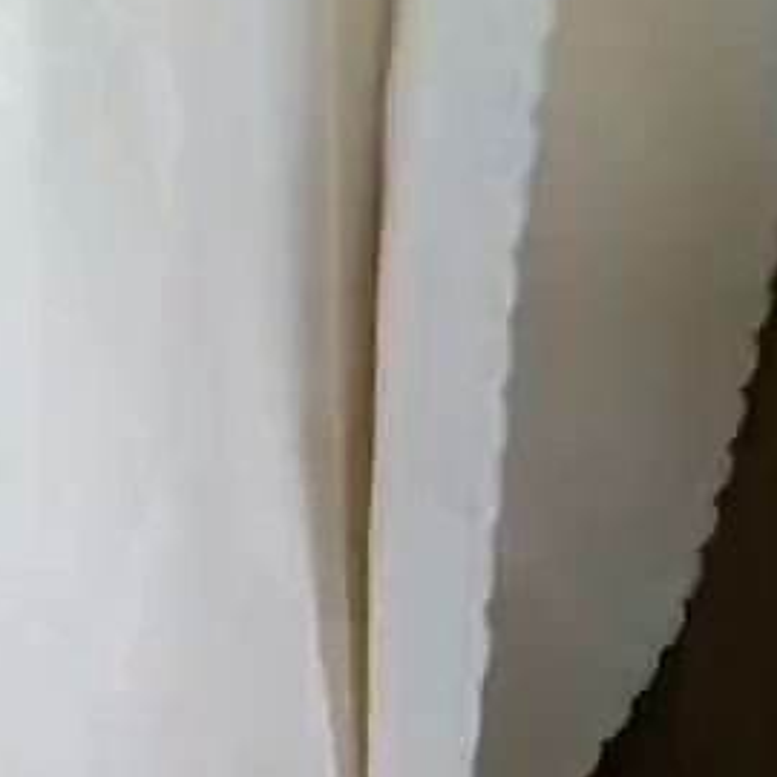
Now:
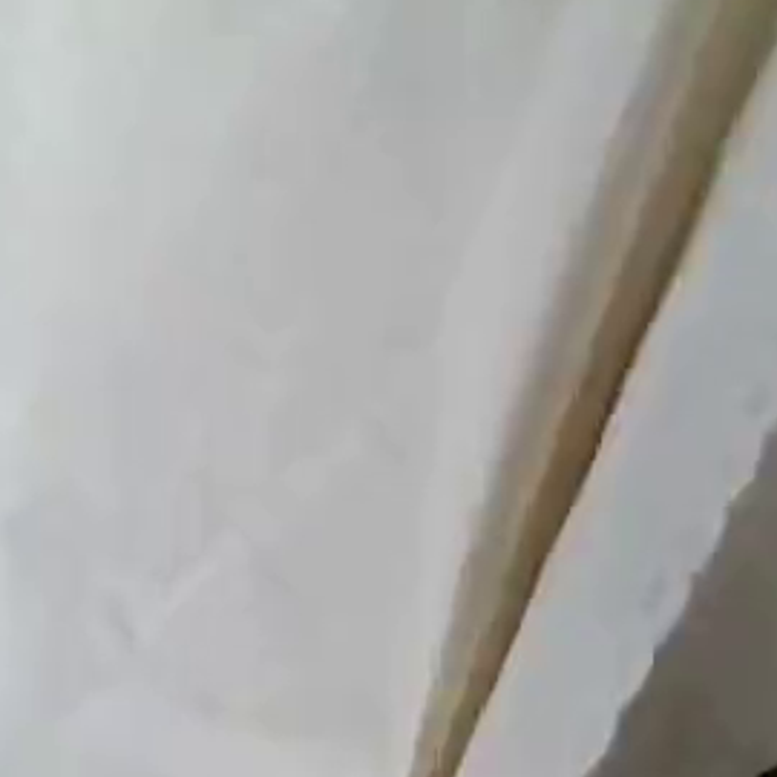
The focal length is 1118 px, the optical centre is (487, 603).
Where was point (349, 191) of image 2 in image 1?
out of view
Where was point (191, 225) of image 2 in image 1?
out of view
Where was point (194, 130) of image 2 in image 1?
out of view
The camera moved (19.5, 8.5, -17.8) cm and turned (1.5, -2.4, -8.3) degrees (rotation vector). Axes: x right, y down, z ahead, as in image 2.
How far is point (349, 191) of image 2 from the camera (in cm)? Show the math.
Match in image 1: out of view, so can't triangulate
Depth ≈ 17.4 cm
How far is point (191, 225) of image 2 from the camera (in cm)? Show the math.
Match in image 1: out of view, so can't triangulate
Depth ≈ 18.8 cm
